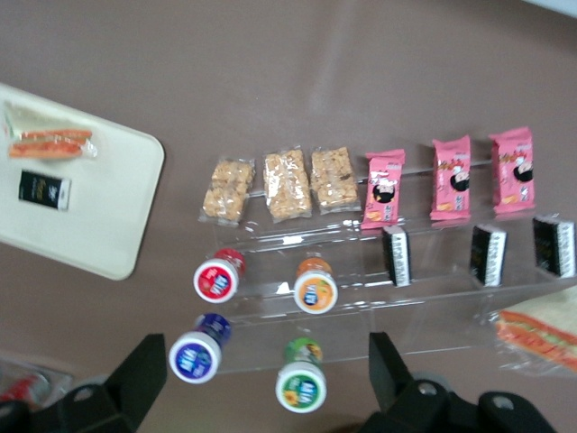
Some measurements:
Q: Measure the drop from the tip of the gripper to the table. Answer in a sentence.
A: The fingertips are 0.448 metres off the table.
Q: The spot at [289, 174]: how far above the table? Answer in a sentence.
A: Relative to the table, the height of the spot at [289, 174] is 0.036 metres.
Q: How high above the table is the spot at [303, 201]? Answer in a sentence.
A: Relative to the table, the height of the spot at [303, 201] is 0.053 metres.
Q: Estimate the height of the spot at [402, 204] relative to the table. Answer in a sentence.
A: The spot at [402, 204] is 0.000 metres above the table.
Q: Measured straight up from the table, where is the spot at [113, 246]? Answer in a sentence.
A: Measured up from the table, the spot at [113, 246] is at 0.000 metres.
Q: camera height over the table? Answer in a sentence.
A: The lens's height over the table is 0.594 metres.
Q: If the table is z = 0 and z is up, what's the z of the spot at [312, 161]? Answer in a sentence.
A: The spot at [312, 161] is 0.021 metres above the table.
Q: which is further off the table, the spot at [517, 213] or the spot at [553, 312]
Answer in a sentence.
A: The one that's higher is the spot at [553, 312].
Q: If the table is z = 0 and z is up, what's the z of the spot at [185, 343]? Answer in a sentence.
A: The spot at [185, 343] is 0.231 metres above the table.
